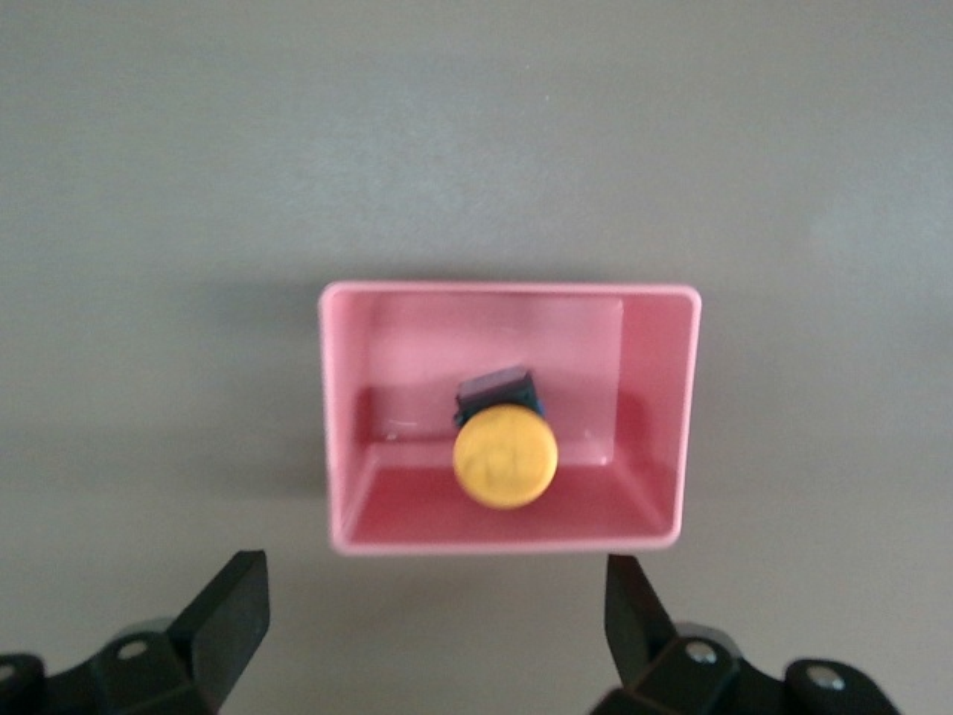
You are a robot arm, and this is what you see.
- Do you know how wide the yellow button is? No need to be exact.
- About 4 cm across.
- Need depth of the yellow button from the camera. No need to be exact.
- Roughly 21 cm from the viewpoint.
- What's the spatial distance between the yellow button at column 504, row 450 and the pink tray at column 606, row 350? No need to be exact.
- Roughly 10 cm in a straight line.
